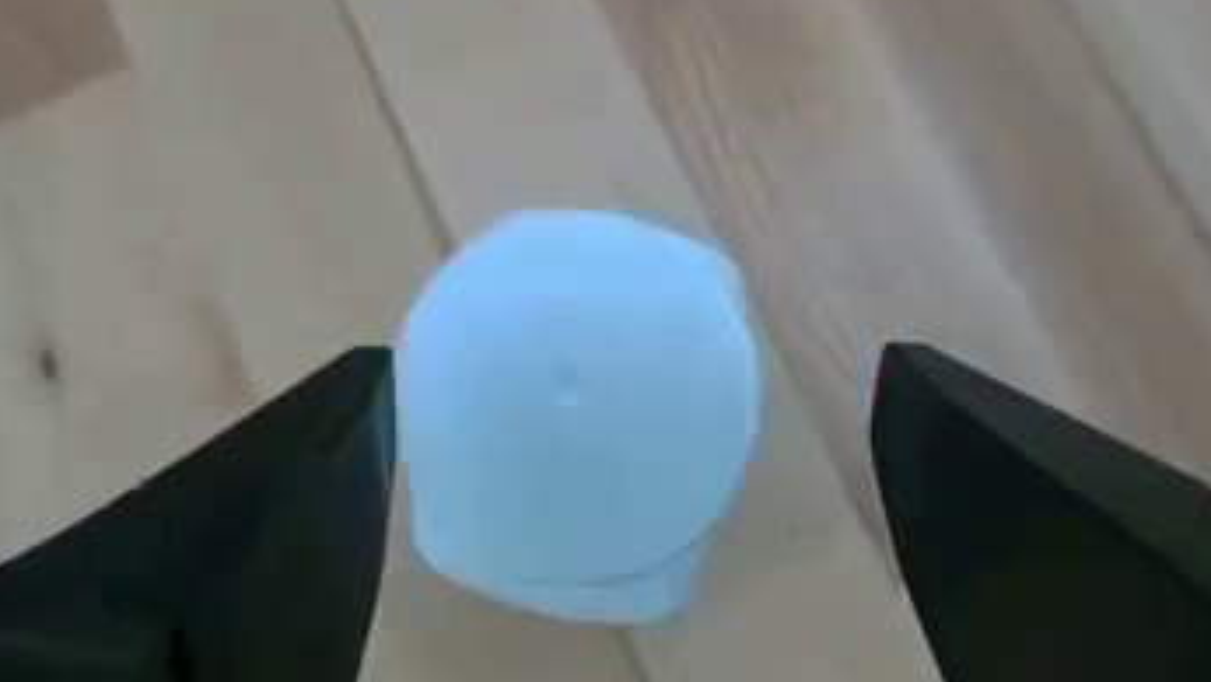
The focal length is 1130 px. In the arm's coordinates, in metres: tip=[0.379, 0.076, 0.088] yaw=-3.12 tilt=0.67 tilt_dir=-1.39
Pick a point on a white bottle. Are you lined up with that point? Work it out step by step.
White bottle: at (575, 407)
Spot straight below the gripper: (646, 407)
Gap right in the picture ≈ -0.007 m
Gap up in the picture ≈ 0.000 m
Picture right, in the arm's axes = (cos(yaw), sin(yaw)) = (cos(-3.12), sin(-3.12)) = (-1.000, -0.022)
Picture up, in the arm's axes = (-sin(yaw), cos(yaw)) = (0.022, -1.000)
Move = gap right × picture right + gap up × picture up = -0.007 × (-1.000, -0.022) + 0.000 × (0.022, -1.000) = (0.007, 0.000) m
Goal = tip + move = (0.379, 0.076) + (0.007, 0.000) = (0.386, 0.076) m
Length of the move = √(0.007² + 0.000²) = 0.007 m
Lined up (within 0.02 m)? 0.007 < 0.02, so yes
